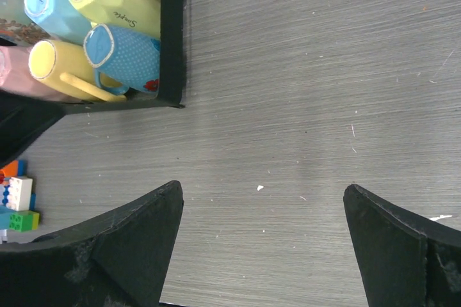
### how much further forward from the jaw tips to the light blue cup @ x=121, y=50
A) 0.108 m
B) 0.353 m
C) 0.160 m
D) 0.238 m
D

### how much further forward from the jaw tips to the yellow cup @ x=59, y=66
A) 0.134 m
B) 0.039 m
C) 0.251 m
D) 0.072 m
C

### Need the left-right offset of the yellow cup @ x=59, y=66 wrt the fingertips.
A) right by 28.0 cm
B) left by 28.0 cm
B

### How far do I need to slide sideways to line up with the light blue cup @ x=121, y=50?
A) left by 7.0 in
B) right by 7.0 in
A

